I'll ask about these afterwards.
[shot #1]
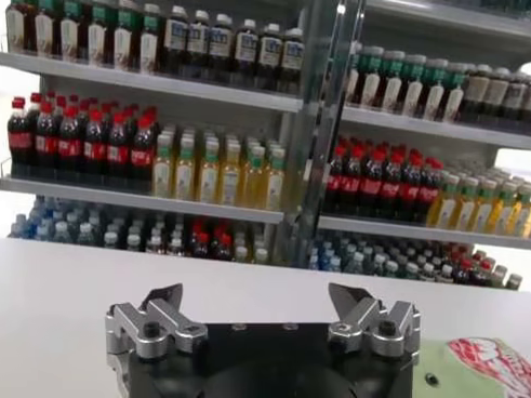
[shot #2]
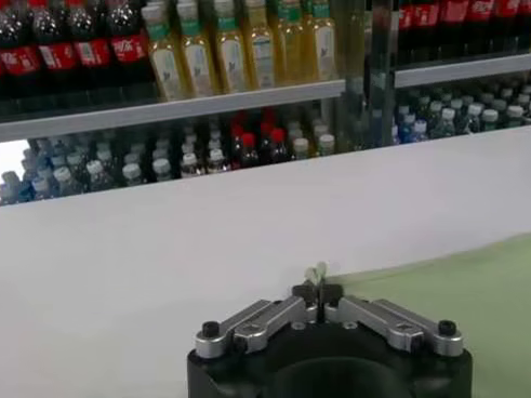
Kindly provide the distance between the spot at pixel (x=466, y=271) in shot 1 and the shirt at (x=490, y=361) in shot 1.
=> approximately 1.02 m
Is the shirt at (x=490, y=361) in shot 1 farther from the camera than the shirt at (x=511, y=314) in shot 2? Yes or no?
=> yes
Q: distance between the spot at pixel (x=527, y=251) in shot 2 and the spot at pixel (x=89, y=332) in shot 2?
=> approximately 0.29 m
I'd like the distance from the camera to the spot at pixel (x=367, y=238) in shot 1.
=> approximately 1.50 m
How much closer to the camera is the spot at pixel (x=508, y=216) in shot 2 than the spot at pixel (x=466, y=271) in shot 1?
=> 1.09 m
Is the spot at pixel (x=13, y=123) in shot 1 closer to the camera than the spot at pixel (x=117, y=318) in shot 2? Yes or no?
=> no
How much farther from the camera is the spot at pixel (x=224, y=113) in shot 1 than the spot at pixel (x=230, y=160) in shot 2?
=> 0.44 m
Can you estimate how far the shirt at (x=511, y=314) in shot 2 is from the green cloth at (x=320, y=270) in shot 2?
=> approximately 0.12 m
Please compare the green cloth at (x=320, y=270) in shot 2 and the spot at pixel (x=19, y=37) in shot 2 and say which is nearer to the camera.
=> the green cloth at (x=320, y=270) in shot 2
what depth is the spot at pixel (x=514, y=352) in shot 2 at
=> approximately 0.17 m
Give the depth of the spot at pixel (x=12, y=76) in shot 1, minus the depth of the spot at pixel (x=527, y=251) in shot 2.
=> 1.20 m
